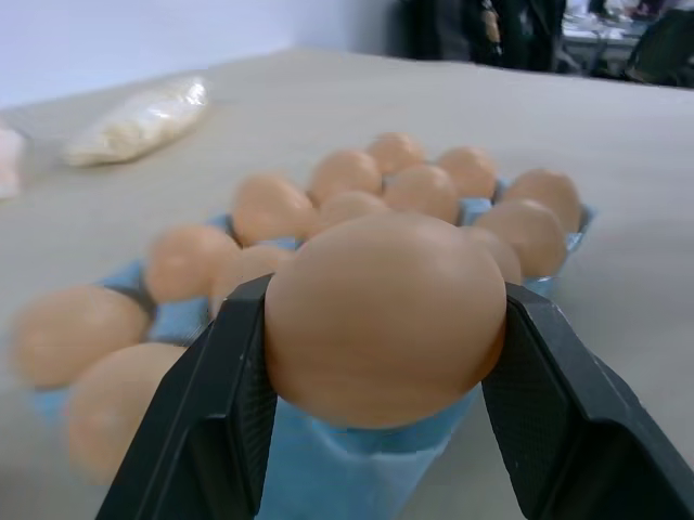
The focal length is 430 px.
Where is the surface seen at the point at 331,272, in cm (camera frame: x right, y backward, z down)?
(-0.3, -7.7, 0.2)

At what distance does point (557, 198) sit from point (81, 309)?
21.2 cm

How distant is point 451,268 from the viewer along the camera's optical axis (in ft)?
0.255

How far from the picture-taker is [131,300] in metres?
0.166

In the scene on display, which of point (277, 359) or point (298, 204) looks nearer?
point (277, 359)

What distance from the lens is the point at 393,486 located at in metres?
0.102

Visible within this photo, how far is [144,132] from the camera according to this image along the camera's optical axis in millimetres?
378

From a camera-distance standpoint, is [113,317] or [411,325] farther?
[113,317]

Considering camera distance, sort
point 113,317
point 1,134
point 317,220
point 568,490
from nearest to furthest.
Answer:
point 568,490 → point 113,317 → point 317,220 → point 1,134

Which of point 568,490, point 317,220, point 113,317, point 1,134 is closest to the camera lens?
point 568,490

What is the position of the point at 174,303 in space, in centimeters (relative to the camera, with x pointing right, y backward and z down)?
(-6.8, -16.9, 1.7)

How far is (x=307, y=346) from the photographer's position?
0.074m

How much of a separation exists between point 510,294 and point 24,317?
0.532ft

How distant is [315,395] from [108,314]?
110 mm

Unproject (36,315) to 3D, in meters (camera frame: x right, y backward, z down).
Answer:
(-0.109, -0.149, 0.019)

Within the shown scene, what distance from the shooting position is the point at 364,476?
0.102 m

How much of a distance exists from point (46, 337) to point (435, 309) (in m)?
0.139

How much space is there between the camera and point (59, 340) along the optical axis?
0.144 meters

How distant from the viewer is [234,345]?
6.8 centimetres

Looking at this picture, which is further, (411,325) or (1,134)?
(1,134)

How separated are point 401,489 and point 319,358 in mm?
51

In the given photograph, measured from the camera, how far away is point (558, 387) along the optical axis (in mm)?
62

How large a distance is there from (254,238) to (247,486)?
0.517 feet
